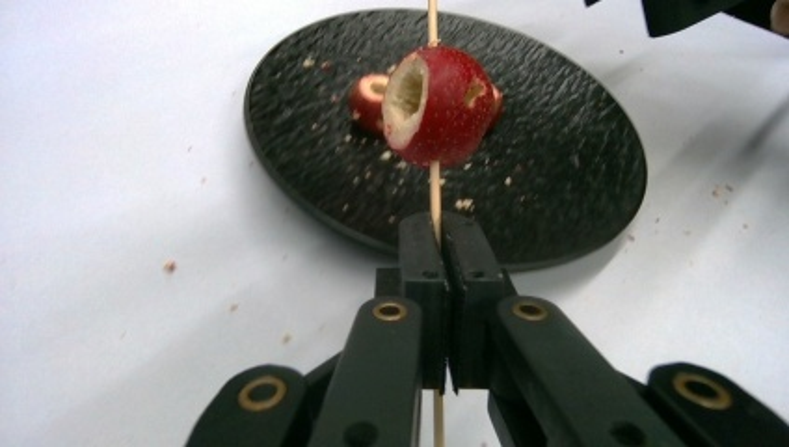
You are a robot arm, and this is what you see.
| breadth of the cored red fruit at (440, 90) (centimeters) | 2.6 |
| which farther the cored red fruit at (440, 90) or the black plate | black plate |
